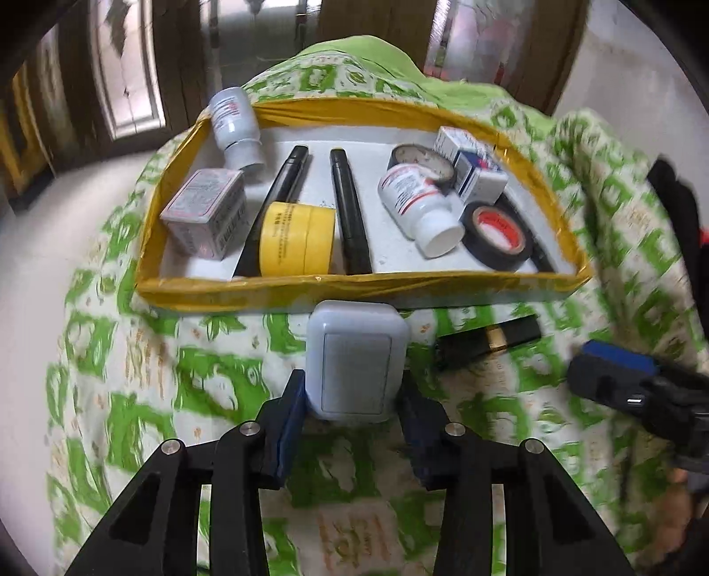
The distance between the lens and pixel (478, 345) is 13.6 centimetres.
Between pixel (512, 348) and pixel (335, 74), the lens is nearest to pixel (512, 348).
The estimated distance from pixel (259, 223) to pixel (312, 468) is 13.3 centimetres.
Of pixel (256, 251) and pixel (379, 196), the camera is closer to pixel (256, 251).
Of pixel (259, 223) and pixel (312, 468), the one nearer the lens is pixel (312, 468).
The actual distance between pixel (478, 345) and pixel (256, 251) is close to 13.1 centimetres.
